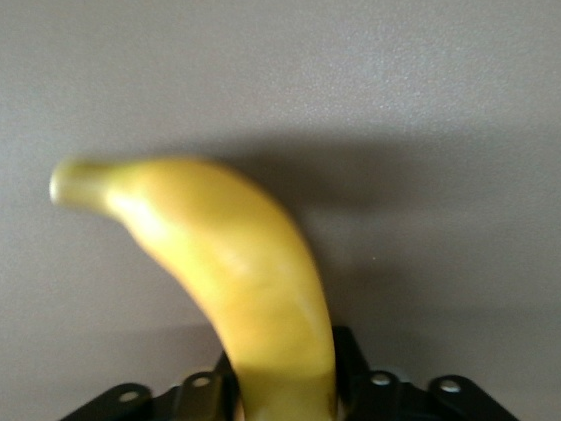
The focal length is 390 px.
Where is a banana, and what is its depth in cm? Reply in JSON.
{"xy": [212, 228], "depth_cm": 11.0}
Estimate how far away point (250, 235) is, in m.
0.11
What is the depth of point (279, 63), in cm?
13.3
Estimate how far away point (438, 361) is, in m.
0.15
